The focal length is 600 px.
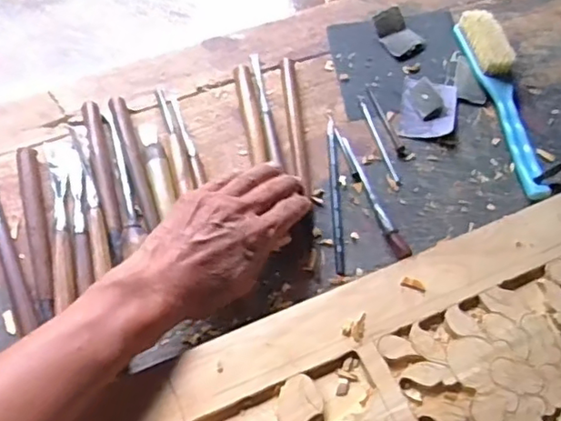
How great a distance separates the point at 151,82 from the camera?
64.3 centimetres

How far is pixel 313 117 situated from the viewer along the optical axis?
62.1 centimetres

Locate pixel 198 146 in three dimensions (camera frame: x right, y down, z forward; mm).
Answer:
(-81, -62, 605)

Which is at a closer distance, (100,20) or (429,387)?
(429,387)

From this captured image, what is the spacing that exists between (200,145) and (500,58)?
0.314 m

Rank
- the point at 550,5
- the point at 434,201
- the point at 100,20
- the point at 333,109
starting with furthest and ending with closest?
the point at 100,20 > the point at 550,5 > the point at 333,109 > the point at 434,201

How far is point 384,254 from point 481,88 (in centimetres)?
21.6

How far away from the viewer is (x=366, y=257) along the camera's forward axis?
542 mm

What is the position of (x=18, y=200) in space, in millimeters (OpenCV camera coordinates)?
(-248, -8, 575)

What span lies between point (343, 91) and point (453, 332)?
294 millimetres

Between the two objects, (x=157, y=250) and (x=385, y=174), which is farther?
(x=385, y=174)

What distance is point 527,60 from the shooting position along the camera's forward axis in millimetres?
655

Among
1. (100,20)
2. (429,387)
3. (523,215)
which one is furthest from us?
(100,20)

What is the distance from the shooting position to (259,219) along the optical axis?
477 millimetres

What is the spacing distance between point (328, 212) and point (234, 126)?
0.455 ft

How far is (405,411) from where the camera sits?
420 mm

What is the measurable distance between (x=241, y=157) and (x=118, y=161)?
11.8 centimetres

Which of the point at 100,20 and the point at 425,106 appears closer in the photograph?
the point at 425,106

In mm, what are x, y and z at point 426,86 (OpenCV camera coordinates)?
(150, -125, 621)

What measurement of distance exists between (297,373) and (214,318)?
109 millimetres

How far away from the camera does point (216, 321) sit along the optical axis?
0.510 metres

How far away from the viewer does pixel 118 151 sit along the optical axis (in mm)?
589

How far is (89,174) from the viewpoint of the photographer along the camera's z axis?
1.906ft
